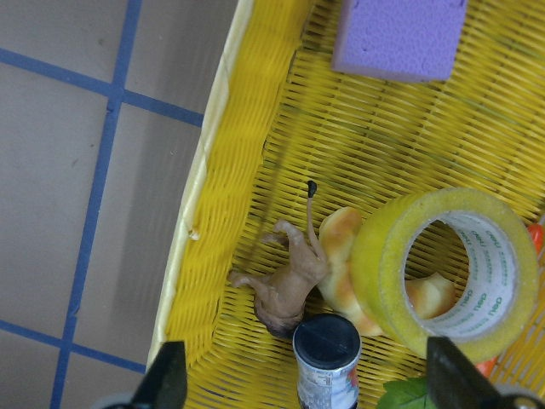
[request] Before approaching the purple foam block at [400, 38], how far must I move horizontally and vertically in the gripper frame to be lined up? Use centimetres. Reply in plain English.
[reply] To center the purple foam block at [400, 38] on the tool axis, the gripper moves 5.8 centimetres to the right and 14.2 centimetres up.
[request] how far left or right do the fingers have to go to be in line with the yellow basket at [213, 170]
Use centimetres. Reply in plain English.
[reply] The arm's lateral step to align the jaws with the yellow basket at [213, 170] is 5.0 centimetres to the left.
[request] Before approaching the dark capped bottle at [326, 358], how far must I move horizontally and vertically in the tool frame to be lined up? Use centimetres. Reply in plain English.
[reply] In the end effector's frame, pointing the fingers straight at the dark capped bottle at [326, 358] calls for a shift of 2.3 centimetres to the right and 5.9 centimetres down.
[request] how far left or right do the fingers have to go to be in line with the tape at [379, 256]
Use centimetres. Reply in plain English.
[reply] The arm's lateral step to align the jaws with the tape at [379, 256] is 5.4 centimetres to the right.
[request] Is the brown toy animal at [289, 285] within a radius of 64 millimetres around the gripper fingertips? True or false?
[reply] false
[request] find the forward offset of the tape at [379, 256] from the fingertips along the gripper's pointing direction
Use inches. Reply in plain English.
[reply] The remaining forward travel before the fingers are even with the tape at [379, 256] is 3.5 inches.
